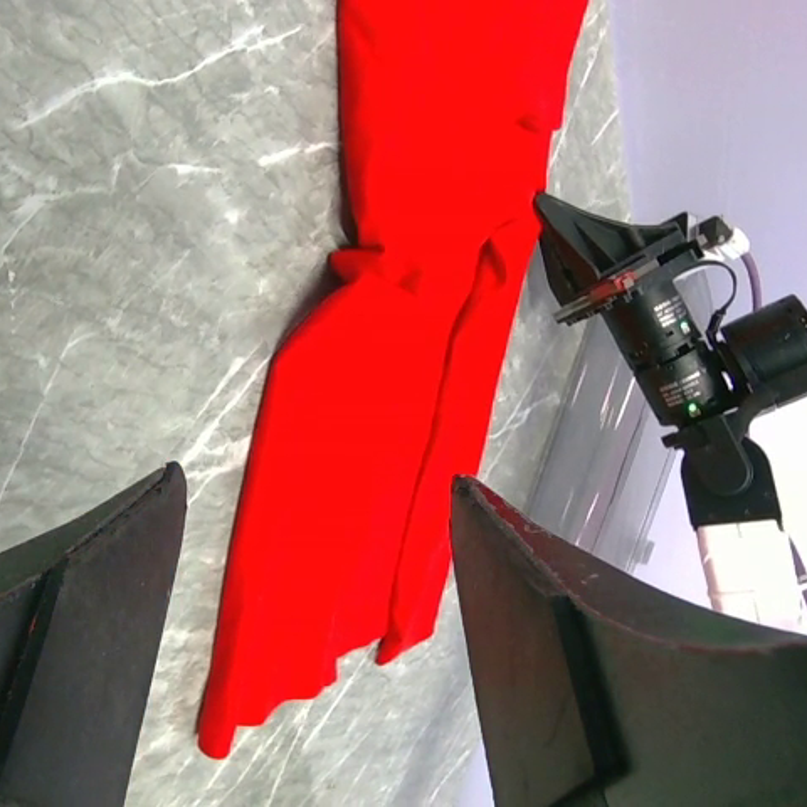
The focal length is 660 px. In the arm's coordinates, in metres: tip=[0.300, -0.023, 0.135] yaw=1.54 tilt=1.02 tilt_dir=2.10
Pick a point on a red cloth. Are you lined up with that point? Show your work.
Red cloth: at (380, 385)
Spot straight below the gripper: (22, 367)
Offset right in the image ≈ 0.198 m
Offset up in the image ≈ -0.066 m
Image right, in the arm's axes = (cos(yaw), sin(yaw)) = (cos(1.54), sin(1.54)) = (0.031, 1.000)
Image up, in the arm's axes = (-sin(yaw), cos(yaw)) = (-1.000, 0.031)
Move = offset right · image right + offset up · image up = 0.198 · (0.031, 1.000) + (-0.066) · (-1.000, 0.031) = (0.072, 0.196) m
New position = tip + move = (0.300, -0.023) + (0.072, 0.196) = (0.372, 0.173) m
Length of the move = √(0.072² + 0.196²) = 0.209 m
Lined up (within 0.02 m)? 0.209 ≥ 0.02, so no
